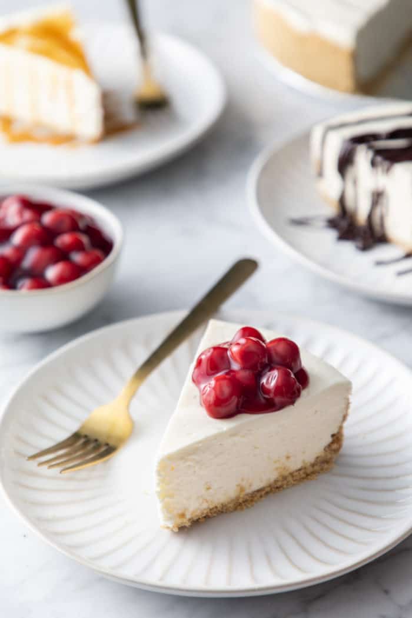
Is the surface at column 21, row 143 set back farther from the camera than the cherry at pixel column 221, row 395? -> Yep
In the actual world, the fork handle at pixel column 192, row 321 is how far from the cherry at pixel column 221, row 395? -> Estimated: 112 mm.
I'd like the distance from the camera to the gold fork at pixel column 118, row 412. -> 643 mm or so.
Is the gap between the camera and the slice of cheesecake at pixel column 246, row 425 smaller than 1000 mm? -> Yep
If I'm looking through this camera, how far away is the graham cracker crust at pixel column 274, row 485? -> 611 mm.
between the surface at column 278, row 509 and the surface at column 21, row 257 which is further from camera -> The more distant is the surface at column 21, row 257.
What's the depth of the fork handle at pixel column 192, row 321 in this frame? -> The camera is 686 mm from the fork handle at pixel column 192, row 321.
